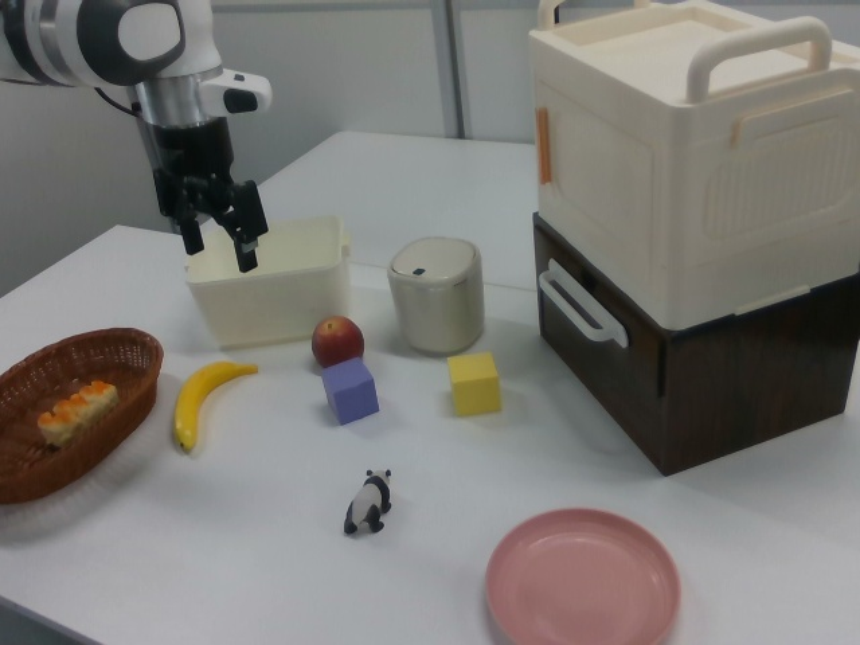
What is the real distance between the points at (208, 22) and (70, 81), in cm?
14.7
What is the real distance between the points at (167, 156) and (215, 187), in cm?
5.6
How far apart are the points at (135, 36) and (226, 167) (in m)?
0.18
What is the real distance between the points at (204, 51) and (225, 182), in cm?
13.3
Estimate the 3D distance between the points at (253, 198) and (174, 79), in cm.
13.8
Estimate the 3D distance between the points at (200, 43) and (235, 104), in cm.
6.4
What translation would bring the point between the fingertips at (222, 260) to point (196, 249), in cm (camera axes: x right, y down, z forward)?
-3.5, -1.4, 2.1
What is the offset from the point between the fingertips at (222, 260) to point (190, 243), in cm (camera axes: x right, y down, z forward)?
-4.0, -2.0, 1.2
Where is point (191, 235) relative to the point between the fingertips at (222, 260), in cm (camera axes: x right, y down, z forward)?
-3.8, -2.9, 1.0
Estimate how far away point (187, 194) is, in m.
0.88
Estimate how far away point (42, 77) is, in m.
0.73
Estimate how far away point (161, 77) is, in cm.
78.6
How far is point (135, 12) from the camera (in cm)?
69.6
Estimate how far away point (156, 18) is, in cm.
71.6
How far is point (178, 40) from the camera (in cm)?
74.4
